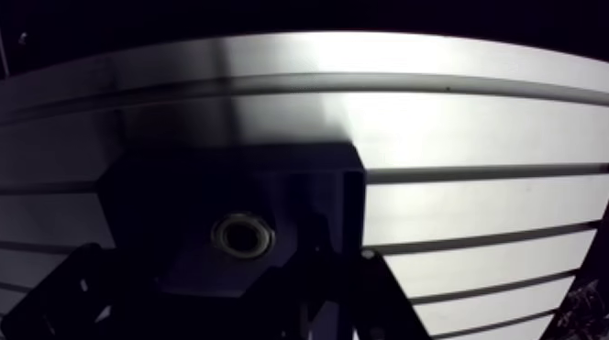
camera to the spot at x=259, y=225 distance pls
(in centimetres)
17.3 centimetres.
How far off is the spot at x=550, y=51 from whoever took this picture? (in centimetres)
15.0 centimetres.
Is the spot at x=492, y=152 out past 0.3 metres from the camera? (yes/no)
No.
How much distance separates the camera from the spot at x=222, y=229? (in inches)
6.8 inches.
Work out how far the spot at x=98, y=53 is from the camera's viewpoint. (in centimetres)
14.9 centimetres.
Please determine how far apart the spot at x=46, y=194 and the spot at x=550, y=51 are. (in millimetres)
314 millimetres.
